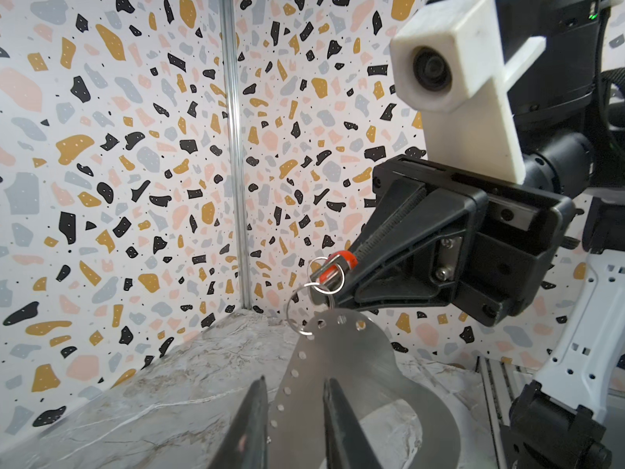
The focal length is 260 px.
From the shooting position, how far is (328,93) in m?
0.760

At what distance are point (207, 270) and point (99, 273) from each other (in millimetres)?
301

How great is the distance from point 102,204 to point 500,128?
68.5 centimetres

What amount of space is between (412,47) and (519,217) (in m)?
0.089

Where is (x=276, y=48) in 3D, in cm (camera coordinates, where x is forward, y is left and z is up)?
(79.6, 11.0, 51.3)

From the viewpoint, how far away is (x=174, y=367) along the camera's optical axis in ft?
1.987

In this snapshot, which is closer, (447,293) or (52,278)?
(447,293)

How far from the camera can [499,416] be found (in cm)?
50.4

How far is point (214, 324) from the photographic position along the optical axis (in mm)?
836

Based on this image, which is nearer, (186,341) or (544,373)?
(544,373)

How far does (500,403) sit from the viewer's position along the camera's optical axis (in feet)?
1.744

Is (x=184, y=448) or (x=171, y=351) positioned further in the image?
(x=171, y=351)

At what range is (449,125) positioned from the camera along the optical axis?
0.141 meters

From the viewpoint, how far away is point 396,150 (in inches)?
27.89

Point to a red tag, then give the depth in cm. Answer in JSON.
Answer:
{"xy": [340, 260], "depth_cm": 13.1}

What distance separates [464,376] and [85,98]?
0.983m

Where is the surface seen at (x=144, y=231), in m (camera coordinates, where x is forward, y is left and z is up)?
(0.626, 0.420, 0.007)

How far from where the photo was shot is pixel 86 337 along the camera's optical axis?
1.710 feet
